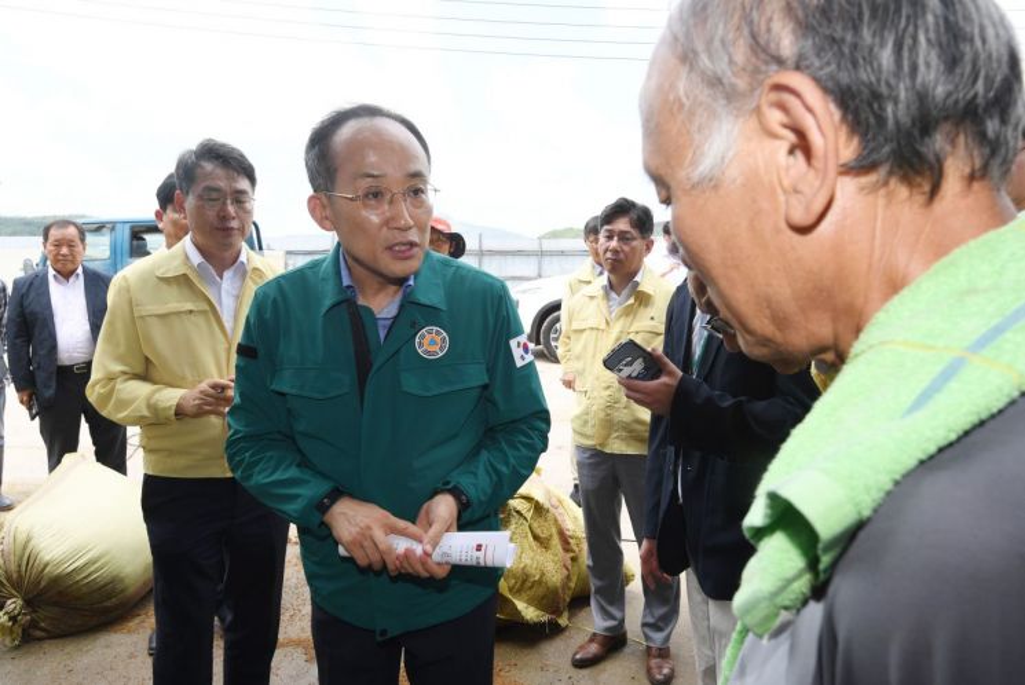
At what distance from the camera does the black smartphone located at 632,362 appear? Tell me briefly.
Somewhere near 2.14 metres.
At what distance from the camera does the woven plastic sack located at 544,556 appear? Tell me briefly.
Somewhere near 2.83 metres.
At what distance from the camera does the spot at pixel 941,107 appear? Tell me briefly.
Somewhere near 1.02 metres.
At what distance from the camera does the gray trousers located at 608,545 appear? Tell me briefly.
Somewhere near 2.86 metres.
